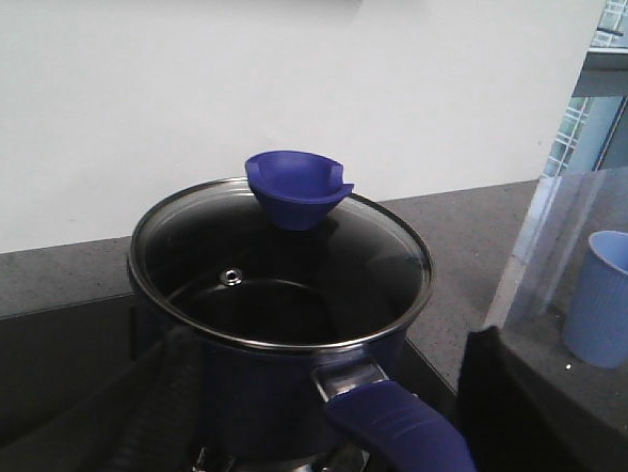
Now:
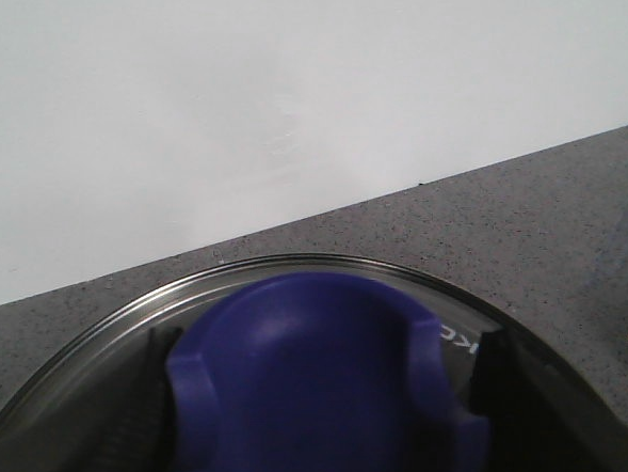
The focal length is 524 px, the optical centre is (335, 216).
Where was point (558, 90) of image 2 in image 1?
[454, 148]
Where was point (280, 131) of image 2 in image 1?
[262, 149]
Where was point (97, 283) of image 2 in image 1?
[124, 240]
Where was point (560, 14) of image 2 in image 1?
[452, 96]
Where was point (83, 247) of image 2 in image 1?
[120, 211]
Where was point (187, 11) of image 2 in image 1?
[214, 63]
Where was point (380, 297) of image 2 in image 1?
[322, 159]
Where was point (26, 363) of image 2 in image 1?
[79, 278]
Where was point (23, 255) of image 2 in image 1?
[81, 211]
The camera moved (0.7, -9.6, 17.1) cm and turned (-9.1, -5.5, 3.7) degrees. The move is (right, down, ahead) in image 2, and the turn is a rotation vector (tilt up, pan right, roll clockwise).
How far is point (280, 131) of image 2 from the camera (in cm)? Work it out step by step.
Same point in image 1: (262, 149)
Lens distortion: small
Without the rotation = (262, 149) rotated by (9.1, 5.5, -3.7) degrees = (304, 66)
Parallax in y = 66 − 131 = -65 px
Pixels from centre = 66 − 216 = -150 px
Depth = (focal length × move down − pixels from centre × move ahead) ÷ parallax = (524 × (-9.6) − (-150) × 17.1) ÷ (-65) = (-5030.4 − (-2565)) ÷ (-65) = -2465.4 ÷ (-65) = 37.9 cm
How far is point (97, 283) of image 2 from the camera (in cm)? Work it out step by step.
Same point in image 1: (124, 240)
Lens distortion: small
Without the rotation = (124, 240) rotated by (9.1, 5.5, -3.7) degrees = (179, 169)
Parallax in y = 169 − 283 = -114 px
Pixels from centre = 169 − 216 = -47 px
Depth = (focal length × move down − pixels from centre × move ahead) ÷ parallax = (524 × (-9.6) − (-47) × 17.1) ÷ (-114) = (-5030.4 − (-803.7)) ÷ (-114) = -4226.7 ÷ (-114) = 37.1 cm
